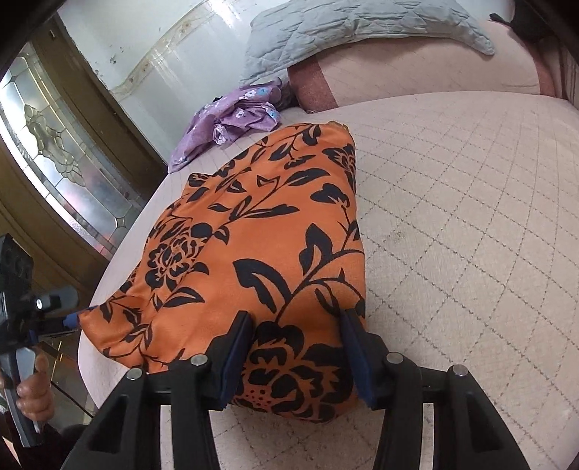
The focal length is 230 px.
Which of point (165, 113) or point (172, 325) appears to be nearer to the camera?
point (172, 325)

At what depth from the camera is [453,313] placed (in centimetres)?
11.5

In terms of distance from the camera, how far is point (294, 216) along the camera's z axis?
15.2 cm

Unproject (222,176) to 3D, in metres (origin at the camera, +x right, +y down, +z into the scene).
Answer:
(-0.077, -0.069, 0.248)

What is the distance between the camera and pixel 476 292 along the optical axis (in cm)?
11.3

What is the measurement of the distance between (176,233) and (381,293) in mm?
186

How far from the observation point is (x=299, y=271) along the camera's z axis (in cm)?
12.4

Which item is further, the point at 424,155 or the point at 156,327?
the point at 424,155

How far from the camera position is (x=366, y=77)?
0.426 meters

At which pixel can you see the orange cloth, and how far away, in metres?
(252, 253), 0.135 metres

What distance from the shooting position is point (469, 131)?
22.0 cm

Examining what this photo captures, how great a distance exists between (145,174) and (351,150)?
109.2 centimetres

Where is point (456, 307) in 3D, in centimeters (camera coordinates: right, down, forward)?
(11.2, 4.6, 11.6)

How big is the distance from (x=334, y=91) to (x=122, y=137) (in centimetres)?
99.6

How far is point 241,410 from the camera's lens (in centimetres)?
13.1

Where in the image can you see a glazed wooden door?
(59, 160)

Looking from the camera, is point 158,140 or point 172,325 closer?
point 172,325

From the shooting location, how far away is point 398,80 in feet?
1.313

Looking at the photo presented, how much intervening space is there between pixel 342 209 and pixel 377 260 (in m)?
0.054
